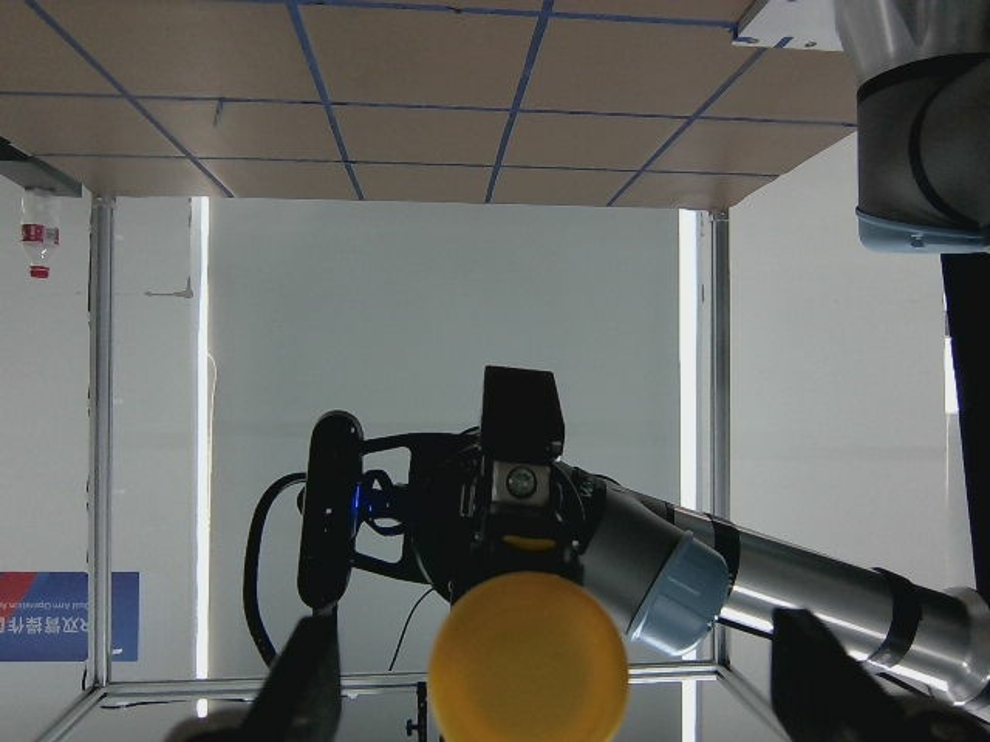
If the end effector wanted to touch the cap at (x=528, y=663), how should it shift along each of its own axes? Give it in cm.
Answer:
left: 0.6 cm, down: 0.2 cm, back: 1.2 cm
